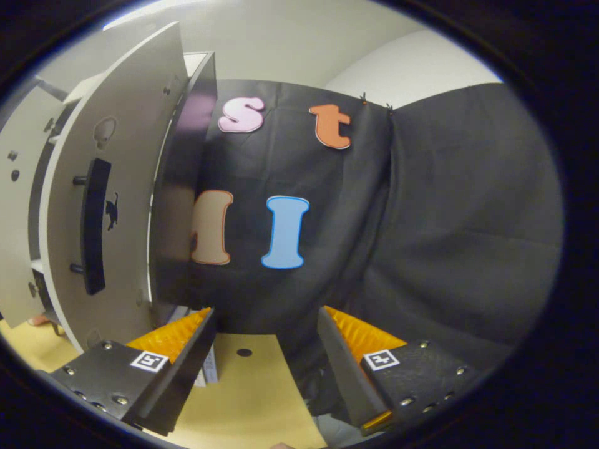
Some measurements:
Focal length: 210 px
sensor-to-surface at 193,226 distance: 635mm
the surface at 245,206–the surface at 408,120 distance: 923mm
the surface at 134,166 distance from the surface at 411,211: 857mm
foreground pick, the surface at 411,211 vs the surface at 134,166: The surface at 134,166
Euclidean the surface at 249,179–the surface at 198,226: 271mm
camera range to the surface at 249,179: 698mm
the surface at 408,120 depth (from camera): 759mm
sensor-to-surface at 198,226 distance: 643mm
